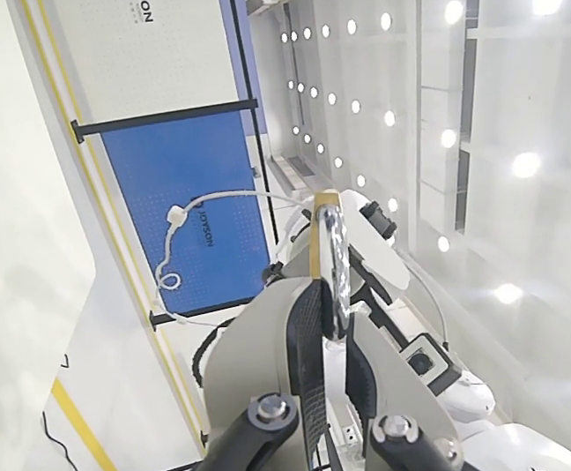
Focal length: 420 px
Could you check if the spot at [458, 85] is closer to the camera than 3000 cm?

yes

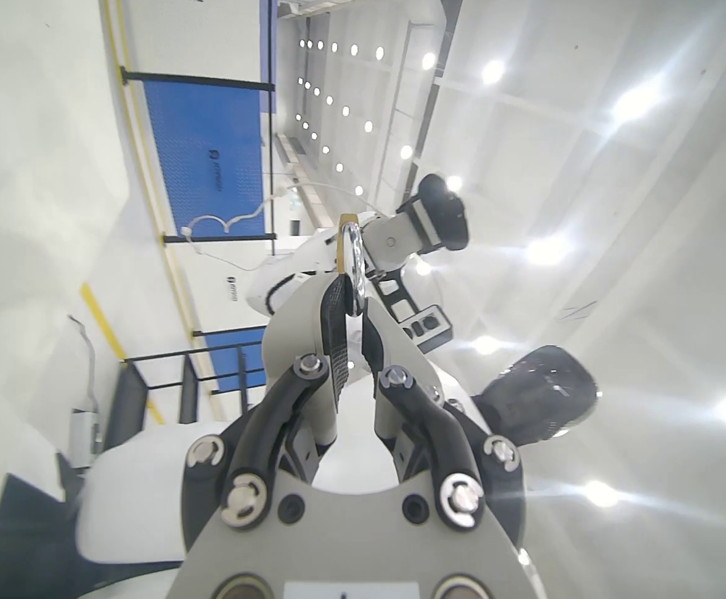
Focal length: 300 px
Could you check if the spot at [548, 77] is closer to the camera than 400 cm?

no

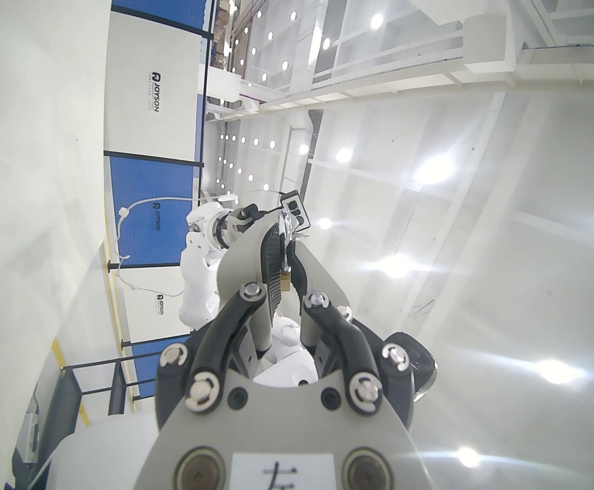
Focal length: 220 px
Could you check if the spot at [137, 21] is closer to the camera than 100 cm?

no

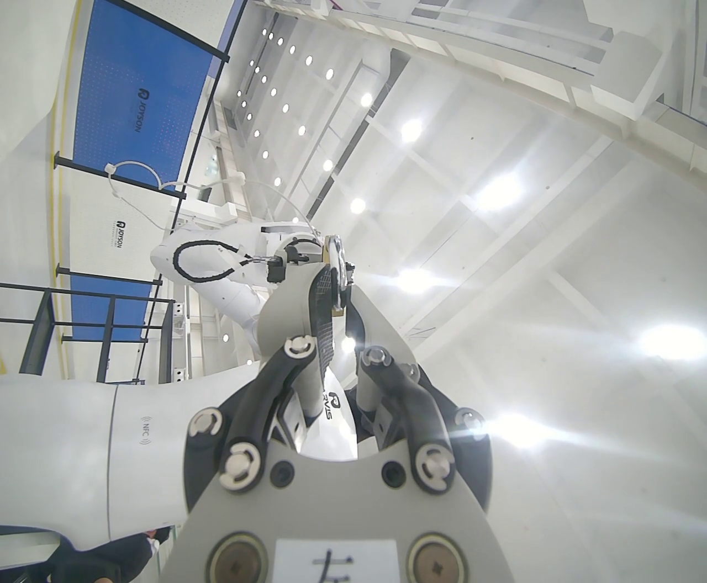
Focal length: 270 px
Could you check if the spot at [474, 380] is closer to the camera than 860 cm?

yes

